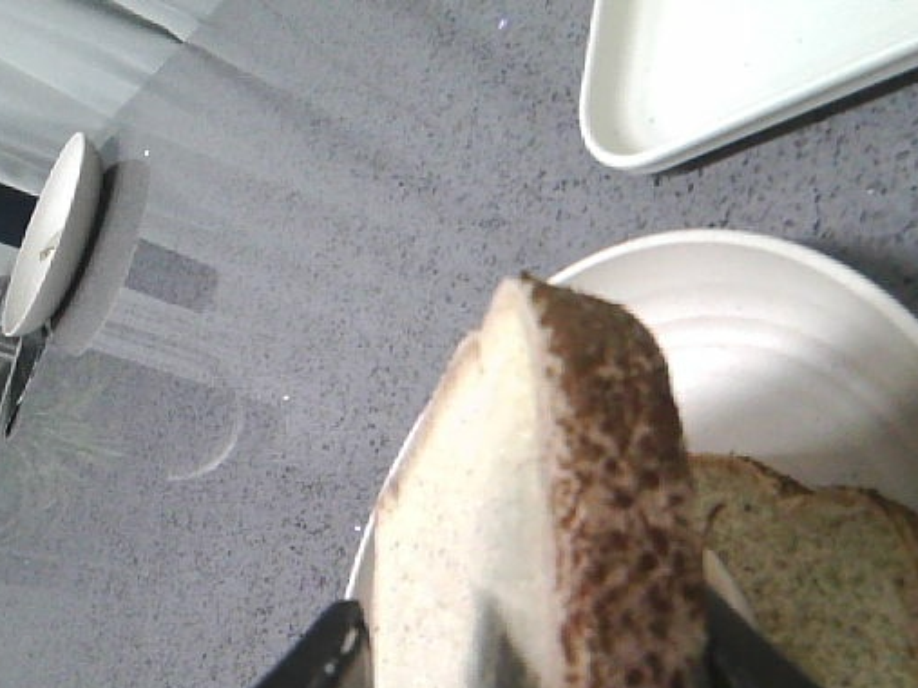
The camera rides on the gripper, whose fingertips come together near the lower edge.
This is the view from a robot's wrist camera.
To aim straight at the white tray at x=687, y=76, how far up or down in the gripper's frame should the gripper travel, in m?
0.071 m up

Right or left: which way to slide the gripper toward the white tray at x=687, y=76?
right

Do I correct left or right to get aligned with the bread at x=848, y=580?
right

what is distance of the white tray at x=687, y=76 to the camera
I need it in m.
0.263 m

